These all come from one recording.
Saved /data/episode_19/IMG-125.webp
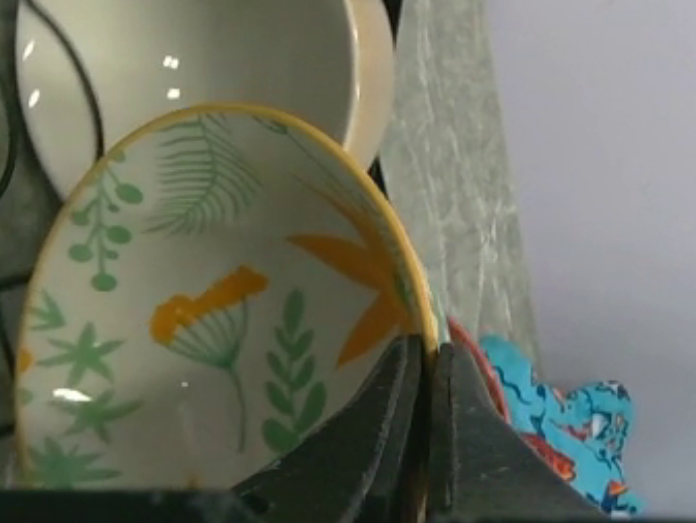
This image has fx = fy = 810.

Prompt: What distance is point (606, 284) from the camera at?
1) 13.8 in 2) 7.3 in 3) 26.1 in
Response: 3) 26.1 in

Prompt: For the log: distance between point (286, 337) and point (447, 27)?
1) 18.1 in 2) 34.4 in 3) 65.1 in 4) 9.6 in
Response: 1) 18.1 in

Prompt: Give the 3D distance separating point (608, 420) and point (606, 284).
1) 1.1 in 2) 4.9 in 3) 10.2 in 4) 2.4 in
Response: 2) 4.9 in

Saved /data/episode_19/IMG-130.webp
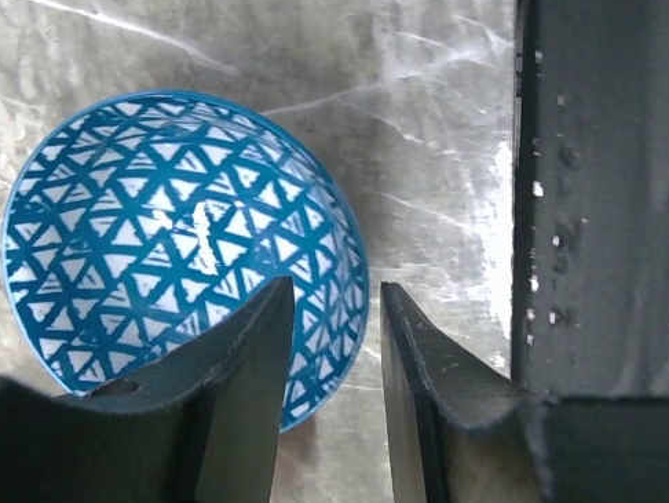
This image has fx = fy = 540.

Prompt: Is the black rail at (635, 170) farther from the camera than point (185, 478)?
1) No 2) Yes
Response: 2) Yes

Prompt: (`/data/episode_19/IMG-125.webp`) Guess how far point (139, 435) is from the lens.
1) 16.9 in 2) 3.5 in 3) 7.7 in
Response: 3) 7.7 in

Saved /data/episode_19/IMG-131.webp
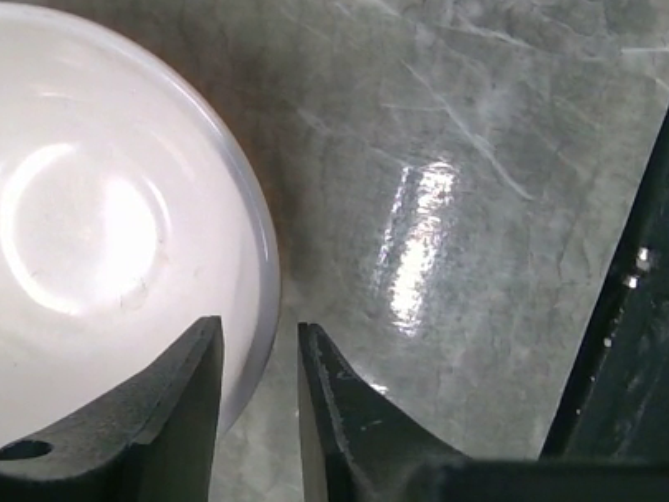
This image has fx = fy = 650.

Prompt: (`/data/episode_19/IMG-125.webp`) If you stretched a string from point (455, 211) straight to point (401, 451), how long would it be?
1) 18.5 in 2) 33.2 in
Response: 1) 18.5 in

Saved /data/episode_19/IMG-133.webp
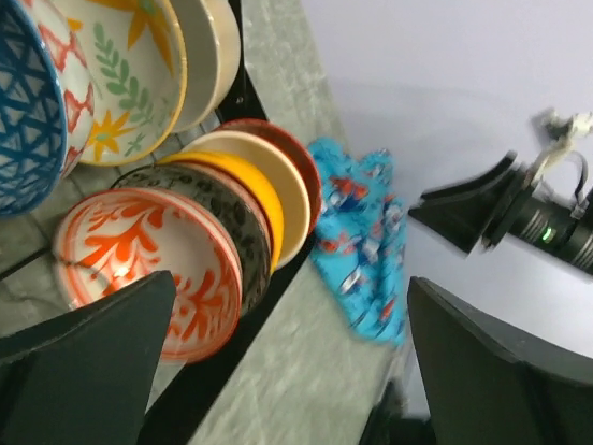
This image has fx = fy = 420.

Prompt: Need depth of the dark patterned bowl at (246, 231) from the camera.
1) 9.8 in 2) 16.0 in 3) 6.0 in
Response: 1) 9.8 in

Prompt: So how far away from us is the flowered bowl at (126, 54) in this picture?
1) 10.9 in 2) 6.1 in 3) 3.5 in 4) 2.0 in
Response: 1) 10.9 in

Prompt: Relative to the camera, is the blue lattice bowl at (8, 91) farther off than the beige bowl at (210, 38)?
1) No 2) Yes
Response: 1) No

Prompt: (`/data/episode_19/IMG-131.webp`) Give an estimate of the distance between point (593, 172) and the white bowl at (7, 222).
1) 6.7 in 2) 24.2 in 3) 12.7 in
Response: 1) 6.7 in

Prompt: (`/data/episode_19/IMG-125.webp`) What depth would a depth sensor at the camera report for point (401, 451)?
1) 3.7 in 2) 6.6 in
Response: 1) 3.7 in

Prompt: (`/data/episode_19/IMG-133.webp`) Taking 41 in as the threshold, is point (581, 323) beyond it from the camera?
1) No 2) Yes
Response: 1) No

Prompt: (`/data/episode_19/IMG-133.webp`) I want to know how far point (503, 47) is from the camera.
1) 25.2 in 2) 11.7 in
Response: 1) 25.2 in

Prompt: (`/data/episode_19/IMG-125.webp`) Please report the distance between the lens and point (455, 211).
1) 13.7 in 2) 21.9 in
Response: 2) 21.9 in

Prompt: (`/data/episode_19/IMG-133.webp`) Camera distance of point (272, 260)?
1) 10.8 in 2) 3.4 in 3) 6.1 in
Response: 1) 10.8 in

